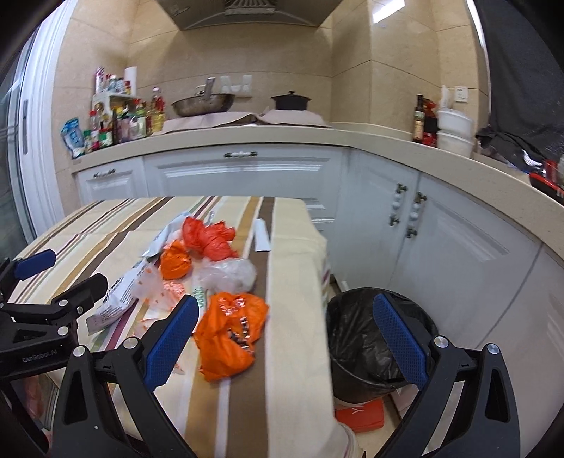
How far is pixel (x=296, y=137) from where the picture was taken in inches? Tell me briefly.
Estimated at 27.9 inches.
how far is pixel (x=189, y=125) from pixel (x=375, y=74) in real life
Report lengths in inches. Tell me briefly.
Close to 32.4 inches.
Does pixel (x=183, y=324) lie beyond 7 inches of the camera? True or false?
false
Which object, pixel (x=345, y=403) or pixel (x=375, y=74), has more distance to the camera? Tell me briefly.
Pixel (x=375, y=74) is further.
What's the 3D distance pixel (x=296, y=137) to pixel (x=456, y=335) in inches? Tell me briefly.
approx 29.7 inches
